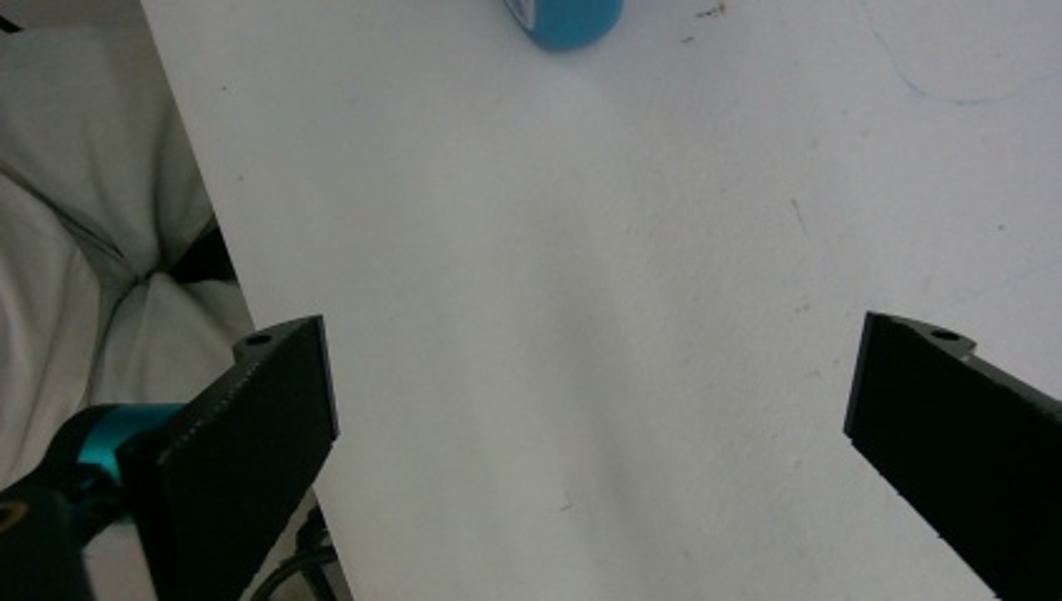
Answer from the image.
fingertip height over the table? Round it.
approximately 12 cm

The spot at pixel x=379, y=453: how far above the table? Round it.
approximately 0 cm

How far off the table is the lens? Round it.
approximately 23 cm

